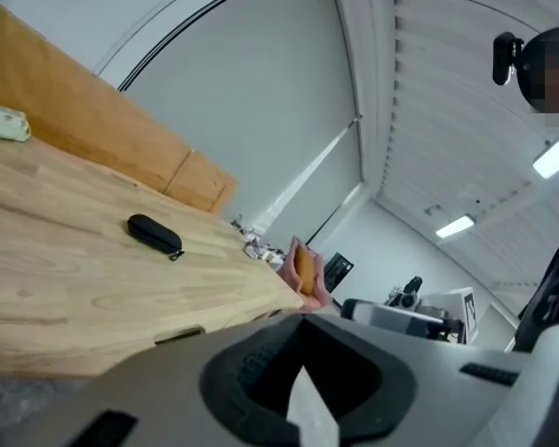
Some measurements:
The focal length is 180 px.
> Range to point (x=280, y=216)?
227.8 cm
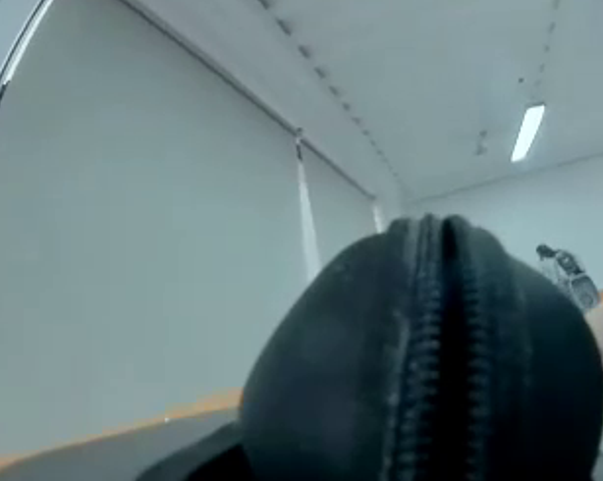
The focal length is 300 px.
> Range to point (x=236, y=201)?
156.0 cm
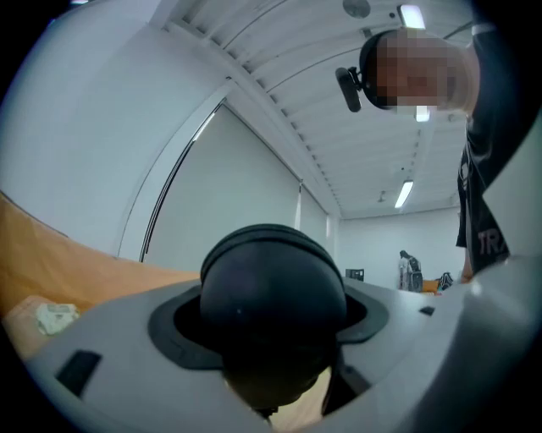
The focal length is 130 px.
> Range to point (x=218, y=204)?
95.1 cm
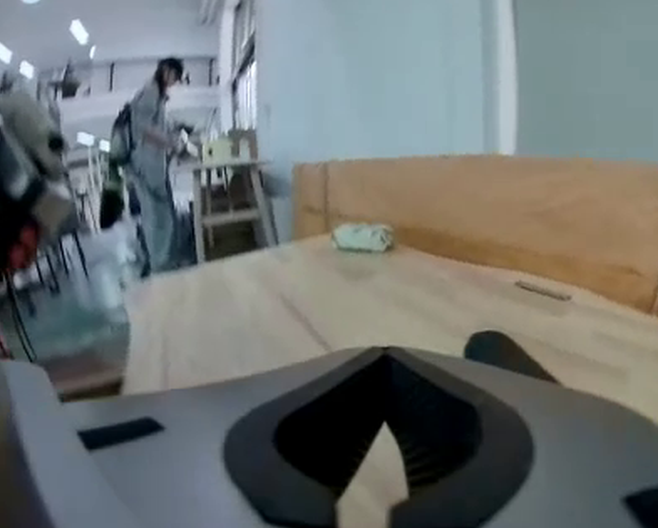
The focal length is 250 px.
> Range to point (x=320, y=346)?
37.8 cm
